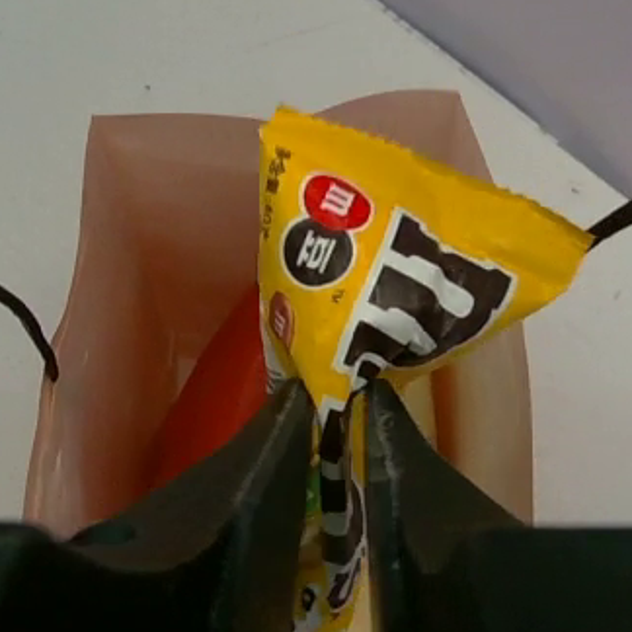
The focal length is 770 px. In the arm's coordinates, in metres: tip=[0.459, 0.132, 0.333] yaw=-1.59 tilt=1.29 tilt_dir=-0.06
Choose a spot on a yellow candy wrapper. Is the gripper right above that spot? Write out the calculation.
Yellow candy wrapper: at (400, 260)
Where the gripper would land: (337, 396)
Gap right in the picture ≈ 0.009 m
Gap up in the picture ≈ 0.018 m
Picture right, in the arm's axes = (cos(yaw), sin(yaw)) = (cos(-1.59), sin(-1.59)) = (-0.019, -1.000)
Picture up, in the arm's axes = (-sin(yaw), cos(yaw)) = (1.000, -0.019)
Move = gap right × picture right + gap up × picture up = 0.009 × (-0.019, -1.000) + 0.018 × (1.000, -0.019) = (0.018, -0.009) m
Goal = tip + move = (0.459, 0.132) + (0.018, -0.009) = (0.477, 0.123) m
Distance to move = √(0.018² + (-0.009)²) = 0.02012 m
Lined up (within 0.02 m)? 0.02012 ≥ 0.02, so no
